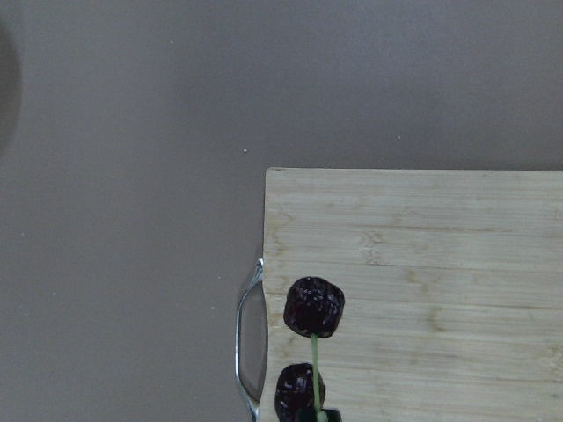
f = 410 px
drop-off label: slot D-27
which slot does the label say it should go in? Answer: the label says it should go in slot D-27.
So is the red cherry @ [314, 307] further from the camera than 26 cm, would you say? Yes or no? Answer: no
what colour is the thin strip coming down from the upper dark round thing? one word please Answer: green
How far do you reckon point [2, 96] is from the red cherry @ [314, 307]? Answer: about 31.8 cm
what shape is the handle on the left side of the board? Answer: it's a curved loop, a bit like a bow.
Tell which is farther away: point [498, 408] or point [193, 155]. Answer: point [193, 155]
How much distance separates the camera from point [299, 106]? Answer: about 29.9 cm
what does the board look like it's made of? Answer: it looks like it's made of bamboo or a similar light wood.
